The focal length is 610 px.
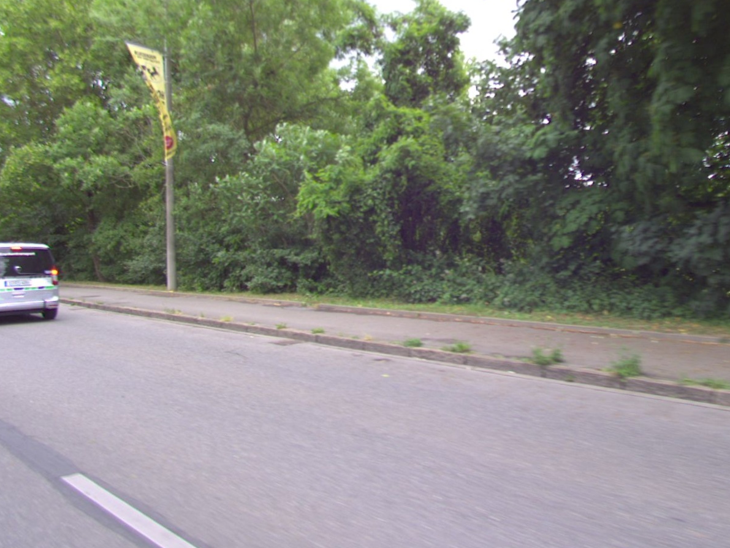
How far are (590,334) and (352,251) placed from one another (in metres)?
9.46

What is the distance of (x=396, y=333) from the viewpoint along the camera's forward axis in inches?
387

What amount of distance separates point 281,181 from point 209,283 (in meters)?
4.23

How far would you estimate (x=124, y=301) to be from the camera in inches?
705

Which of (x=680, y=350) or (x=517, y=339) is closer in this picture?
(x=680, y=350)

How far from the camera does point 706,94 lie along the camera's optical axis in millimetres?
7491

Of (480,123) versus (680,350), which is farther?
(480,123)

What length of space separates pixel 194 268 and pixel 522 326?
53.7 feet

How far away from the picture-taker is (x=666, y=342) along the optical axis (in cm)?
789

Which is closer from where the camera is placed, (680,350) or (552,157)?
(680,350)

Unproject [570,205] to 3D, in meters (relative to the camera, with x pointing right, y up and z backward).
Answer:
(3.95, 1.26, -11.37)

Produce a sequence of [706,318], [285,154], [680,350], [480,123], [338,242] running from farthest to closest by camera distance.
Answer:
[285,154] → [338,242] → [480,123] → [706,318] → [680,350]

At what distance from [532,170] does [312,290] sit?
24.5 ft

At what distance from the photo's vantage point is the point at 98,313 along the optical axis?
52.5 ft

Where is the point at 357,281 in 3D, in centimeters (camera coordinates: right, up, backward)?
(-16, -20, -1571)

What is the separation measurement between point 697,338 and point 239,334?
7.62m

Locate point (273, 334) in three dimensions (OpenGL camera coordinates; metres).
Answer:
(-1.62, -1.05, -11.27)

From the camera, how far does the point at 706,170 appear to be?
8.91m

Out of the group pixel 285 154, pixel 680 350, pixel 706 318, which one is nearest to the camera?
pixel 680 350

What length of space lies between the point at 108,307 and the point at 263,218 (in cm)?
470

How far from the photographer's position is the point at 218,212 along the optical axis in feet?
68.9

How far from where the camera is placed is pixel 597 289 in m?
11.1

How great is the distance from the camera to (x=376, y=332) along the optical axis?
390 inches
